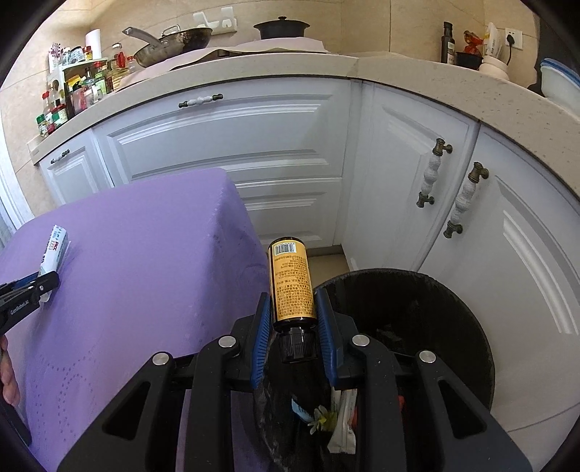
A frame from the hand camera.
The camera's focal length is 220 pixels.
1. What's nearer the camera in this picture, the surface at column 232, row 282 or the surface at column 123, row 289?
The surface at column 123, row 289
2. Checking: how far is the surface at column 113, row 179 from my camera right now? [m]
0.550 m
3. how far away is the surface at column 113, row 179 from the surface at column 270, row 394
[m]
0.786 m
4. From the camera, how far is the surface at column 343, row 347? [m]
0.075 m
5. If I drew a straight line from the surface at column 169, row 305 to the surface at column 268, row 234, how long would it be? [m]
0.678 m
